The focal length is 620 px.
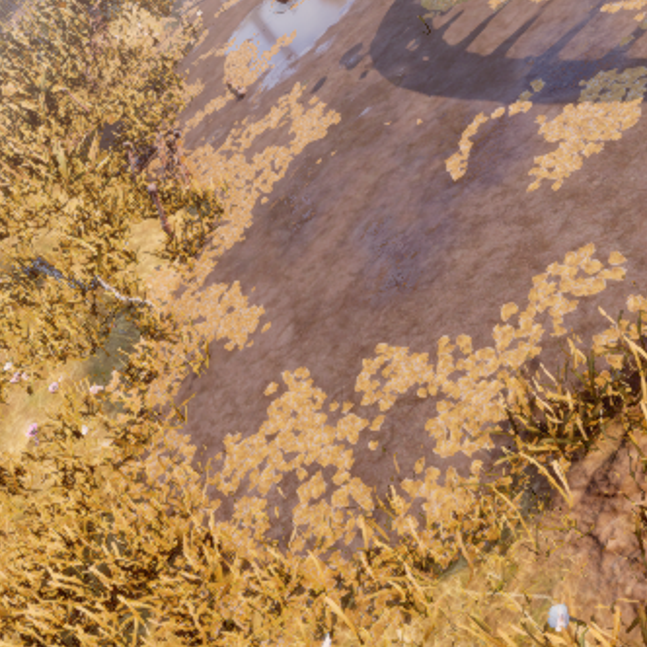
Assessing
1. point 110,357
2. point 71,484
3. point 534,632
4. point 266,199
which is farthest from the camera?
point 266,199

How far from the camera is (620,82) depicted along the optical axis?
21.7ft

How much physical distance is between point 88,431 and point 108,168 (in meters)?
6.85

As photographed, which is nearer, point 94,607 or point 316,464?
point 316,464

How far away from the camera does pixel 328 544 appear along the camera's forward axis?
548 centimetres

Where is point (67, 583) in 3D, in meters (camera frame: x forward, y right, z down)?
(7.29, -2.87, 2.96)

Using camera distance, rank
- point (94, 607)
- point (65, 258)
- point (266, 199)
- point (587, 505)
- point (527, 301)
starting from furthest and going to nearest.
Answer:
point (65, 258)
point (266, 199)
point (94, 607)
point (527, 301)
point (587, 505)

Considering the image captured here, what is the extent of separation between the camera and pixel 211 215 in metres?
10.7

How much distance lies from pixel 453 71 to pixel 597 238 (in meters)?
4.42

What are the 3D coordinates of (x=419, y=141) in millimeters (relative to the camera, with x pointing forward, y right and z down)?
(8379, 1329, -2452)

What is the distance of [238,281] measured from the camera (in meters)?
9.12

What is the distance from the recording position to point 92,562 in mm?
7262

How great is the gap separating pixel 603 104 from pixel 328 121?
192 inches

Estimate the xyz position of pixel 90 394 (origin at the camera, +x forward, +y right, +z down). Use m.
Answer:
(8.51, -3.03, 0.95)

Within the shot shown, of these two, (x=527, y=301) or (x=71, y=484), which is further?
(x=71, y=484)

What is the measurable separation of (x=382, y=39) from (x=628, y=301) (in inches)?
307

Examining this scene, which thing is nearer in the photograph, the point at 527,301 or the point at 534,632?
the point at 534,632

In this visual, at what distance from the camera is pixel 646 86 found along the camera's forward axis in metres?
6.34

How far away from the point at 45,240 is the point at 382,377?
8.78 metres

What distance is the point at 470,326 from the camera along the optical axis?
593cm

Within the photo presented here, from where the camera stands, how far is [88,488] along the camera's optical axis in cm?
791

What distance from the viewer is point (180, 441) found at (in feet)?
25.4

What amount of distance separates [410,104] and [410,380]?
193 inches
